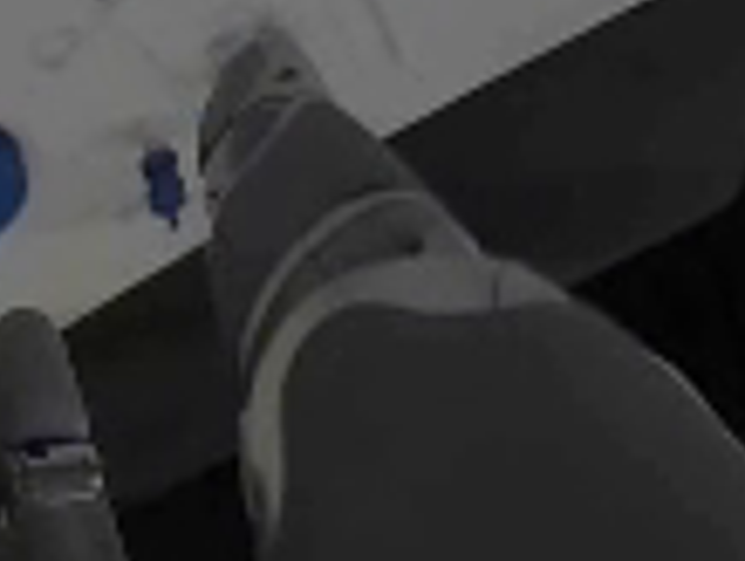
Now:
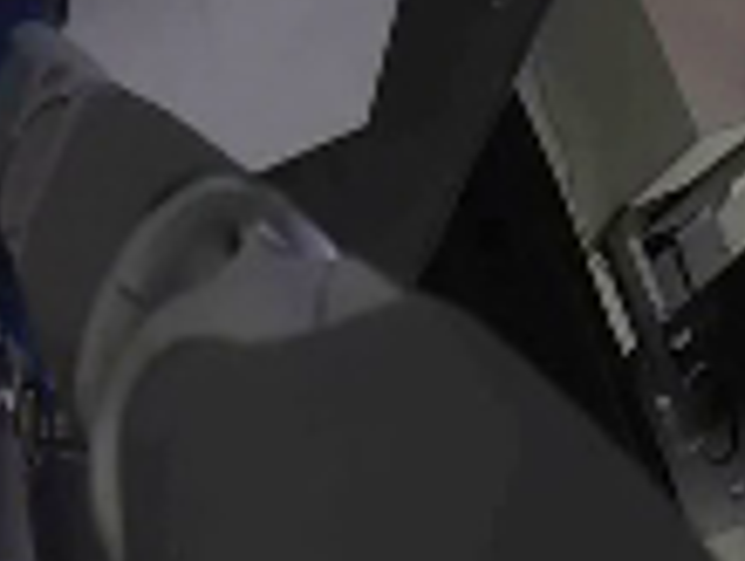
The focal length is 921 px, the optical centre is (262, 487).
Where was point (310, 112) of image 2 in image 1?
out of view
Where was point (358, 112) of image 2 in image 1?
out of view
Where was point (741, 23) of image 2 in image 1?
out of view
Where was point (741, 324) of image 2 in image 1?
out of view
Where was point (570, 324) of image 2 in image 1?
out of view
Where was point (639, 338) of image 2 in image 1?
out of view
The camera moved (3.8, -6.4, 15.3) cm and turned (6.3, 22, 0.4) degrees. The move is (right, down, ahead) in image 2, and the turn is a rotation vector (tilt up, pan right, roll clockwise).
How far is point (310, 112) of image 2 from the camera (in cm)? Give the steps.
Match in image 1: out of view, so can't triangulate
Depth ≈ 22.7 cm
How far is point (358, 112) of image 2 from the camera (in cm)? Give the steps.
Match in image 1: out of view, so can't triangulate
Depth ≈ 24.2 cm
